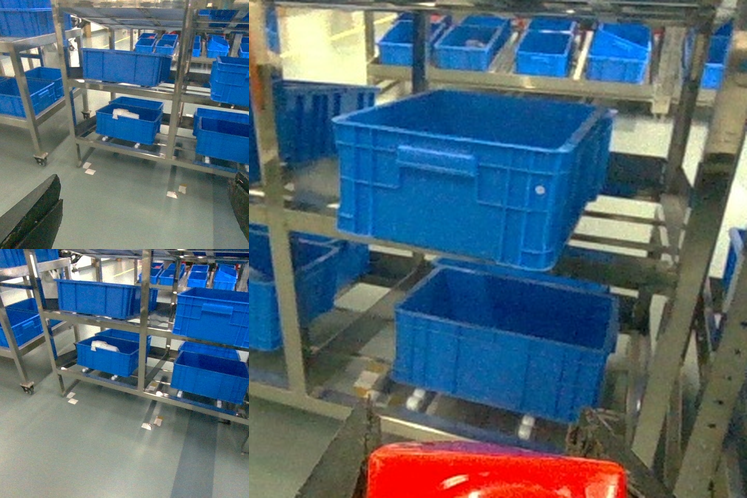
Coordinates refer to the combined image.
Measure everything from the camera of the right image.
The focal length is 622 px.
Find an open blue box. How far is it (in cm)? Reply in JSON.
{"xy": [508, 337], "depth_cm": 116.2}
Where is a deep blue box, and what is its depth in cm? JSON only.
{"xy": [469, 173], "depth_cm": 77.3}
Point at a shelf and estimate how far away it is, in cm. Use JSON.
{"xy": [269, 129], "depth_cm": 96.5}
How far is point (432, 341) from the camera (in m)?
1.227
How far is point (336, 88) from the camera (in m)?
1.411
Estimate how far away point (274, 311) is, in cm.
135.0
